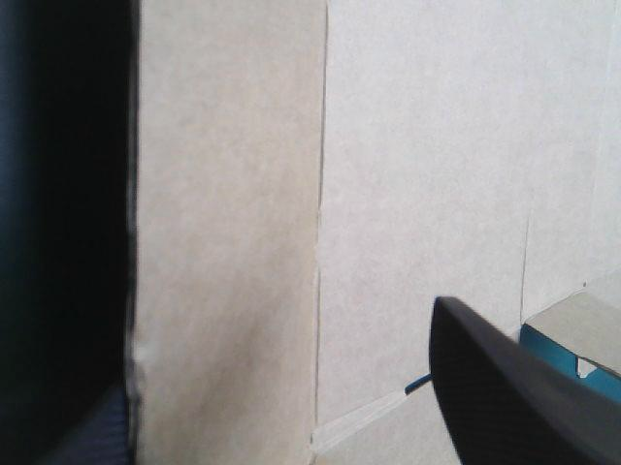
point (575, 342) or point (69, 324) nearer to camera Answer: Comparing how far point (575, 342) and point (69, 324) are from the camera, the nearer is point (69, 324).
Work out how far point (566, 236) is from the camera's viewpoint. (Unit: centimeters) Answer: Point (566, 236) lies at roughly 33.0 cm from the camera.
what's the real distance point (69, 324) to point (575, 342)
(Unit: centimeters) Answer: The vector from point (69, 324) to point (575, 342) has a length of 29.3 cm.
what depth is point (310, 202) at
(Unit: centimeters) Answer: From the viewpoint of this photo, point (310, 202) is 16.3 cm away.
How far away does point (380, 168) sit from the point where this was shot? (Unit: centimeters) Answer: From the look of it, point (380, 168) is 19.2 cm from the camera.
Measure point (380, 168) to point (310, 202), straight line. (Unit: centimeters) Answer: The vector from point (380, 168) to point (310, 202) has a length of 4.3 cm.
